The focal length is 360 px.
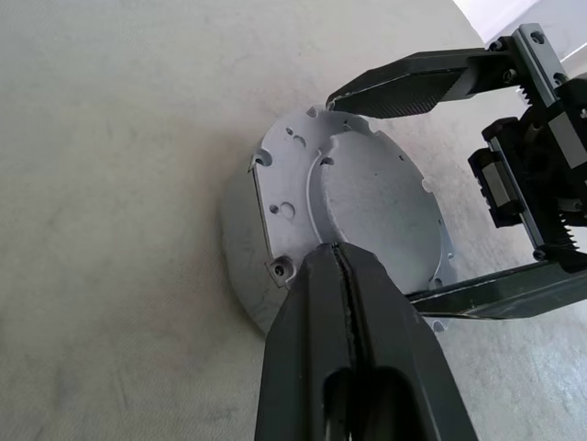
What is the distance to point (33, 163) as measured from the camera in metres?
0.10

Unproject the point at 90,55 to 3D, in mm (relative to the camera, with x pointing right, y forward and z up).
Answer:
(-74, 130, 61)

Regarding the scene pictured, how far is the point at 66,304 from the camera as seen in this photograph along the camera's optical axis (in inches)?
3.74

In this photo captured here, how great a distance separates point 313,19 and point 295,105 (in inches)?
3.47

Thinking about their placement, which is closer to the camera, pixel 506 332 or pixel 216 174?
pixel 216 174

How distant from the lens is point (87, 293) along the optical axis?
0.10 metres

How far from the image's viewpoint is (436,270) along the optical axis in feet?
0.43

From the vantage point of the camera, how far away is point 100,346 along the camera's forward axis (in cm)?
9.5

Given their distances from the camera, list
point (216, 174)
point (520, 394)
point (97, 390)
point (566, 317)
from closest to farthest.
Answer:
point (97, 390), point (216, 174), point (520, 394), point (566, 317)

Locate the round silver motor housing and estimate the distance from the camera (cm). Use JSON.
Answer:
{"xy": [240, 275], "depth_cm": 11.6}

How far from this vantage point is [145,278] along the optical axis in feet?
0.36

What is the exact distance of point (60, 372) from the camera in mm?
89

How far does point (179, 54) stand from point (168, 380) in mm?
129

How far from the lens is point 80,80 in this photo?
123mm

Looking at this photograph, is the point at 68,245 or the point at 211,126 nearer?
the point at 68,245

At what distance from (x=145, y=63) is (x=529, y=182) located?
15.3 centimetres

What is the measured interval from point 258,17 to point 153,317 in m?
0.17

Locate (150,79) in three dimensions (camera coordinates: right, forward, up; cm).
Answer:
(-5.6, 14.1, 5.6)
